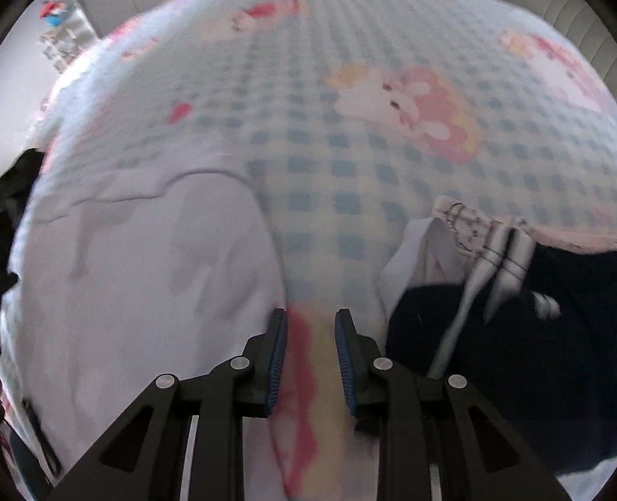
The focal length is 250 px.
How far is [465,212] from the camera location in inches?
5.61

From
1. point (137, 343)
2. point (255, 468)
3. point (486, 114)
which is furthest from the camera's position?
point (486, 114)

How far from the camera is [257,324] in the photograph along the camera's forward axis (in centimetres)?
13.0

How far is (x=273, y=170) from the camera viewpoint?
179mm

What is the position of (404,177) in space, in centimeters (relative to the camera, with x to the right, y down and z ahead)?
(6.8, -5.2, 16.3)

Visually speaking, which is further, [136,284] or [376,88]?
[376,88]

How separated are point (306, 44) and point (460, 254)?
0.305m

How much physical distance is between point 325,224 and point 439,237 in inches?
2.81

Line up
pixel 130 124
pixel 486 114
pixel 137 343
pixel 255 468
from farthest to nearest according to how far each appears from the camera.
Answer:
1. pixel 130 124
2. pixel 486 114
3. pixel 137 343
4. pixel 255 468

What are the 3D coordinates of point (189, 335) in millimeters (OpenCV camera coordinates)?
(-69, 49, 128)

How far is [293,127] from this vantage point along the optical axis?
0.191 metres

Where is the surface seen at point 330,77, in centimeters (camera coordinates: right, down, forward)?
(2.3, -17.7, 21.1)

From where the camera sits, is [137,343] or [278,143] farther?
[278,143]

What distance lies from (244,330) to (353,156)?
0.139 meters

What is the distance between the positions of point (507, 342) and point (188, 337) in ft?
0.537

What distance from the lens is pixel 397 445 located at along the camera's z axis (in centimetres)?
4.5

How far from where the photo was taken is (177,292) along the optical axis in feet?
0.457

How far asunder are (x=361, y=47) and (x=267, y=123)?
0.572ft

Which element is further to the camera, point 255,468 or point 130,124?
point 130,124

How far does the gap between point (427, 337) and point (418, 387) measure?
1.77 inches

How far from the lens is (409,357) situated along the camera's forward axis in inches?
4.38

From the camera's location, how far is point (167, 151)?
20.4cm

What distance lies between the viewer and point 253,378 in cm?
7.6
